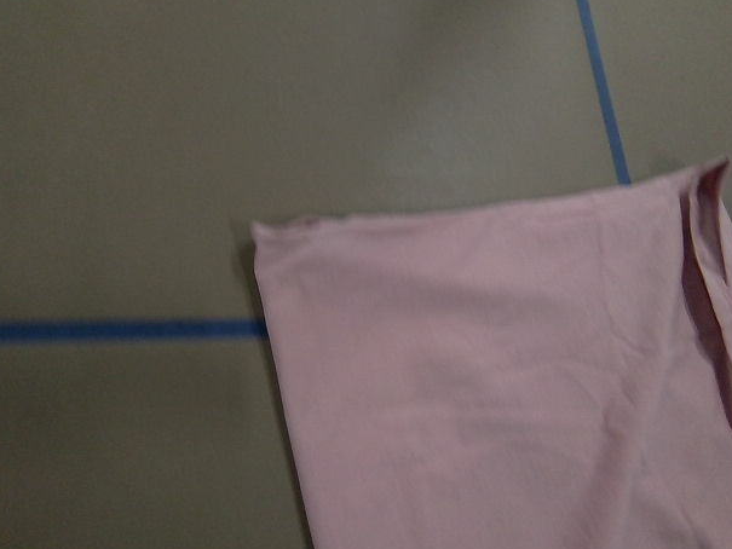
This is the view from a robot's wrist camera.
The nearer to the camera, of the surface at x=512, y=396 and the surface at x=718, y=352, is the surface at x=512, y=396.
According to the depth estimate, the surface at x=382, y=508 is 10.3 inches from the camera.
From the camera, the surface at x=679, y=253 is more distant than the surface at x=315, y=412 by 3.7 inches.
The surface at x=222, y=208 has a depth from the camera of 11.6 inches.
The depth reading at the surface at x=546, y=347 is 12.3 inches.
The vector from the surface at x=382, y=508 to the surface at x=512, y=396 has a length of 3.5 inches.
